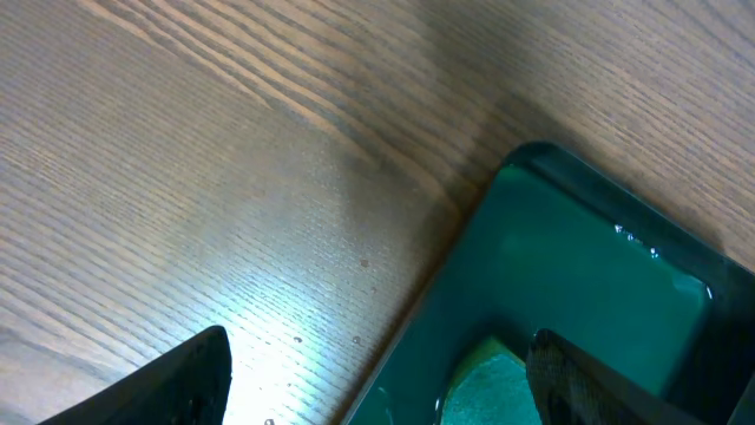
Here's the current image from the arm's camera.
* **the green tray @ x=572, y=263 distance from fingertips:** 20.2 centimetres
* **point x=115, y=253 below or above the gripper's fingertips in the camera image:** above
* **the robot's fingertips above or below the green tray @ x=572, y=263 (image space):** below
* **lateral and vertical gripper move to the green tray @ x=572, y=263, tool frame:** right by 12.7 centimetres / down by 6.8 centimetres
